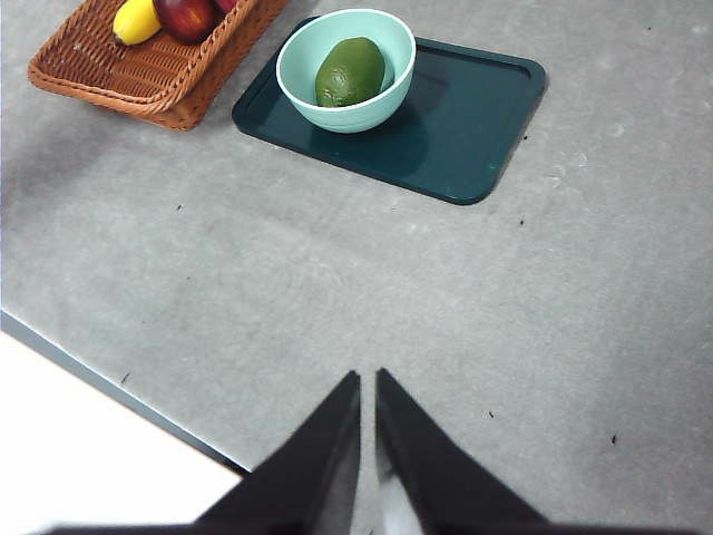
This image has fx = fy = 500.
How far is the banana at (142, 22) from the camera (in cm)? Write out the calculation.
True size ≈ 4.7 cm
Endpoints: (113, 22), (159, 22)
Size in pixels = 159 − 113 = 46 px
Depth = focal length × true size / size in pixels = 500 × 4.7 / 46 = 51.1 cm
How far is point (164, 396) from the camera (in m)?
0.377
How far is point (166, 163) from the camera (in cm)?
48.8
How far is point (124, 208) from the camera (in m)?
0.469
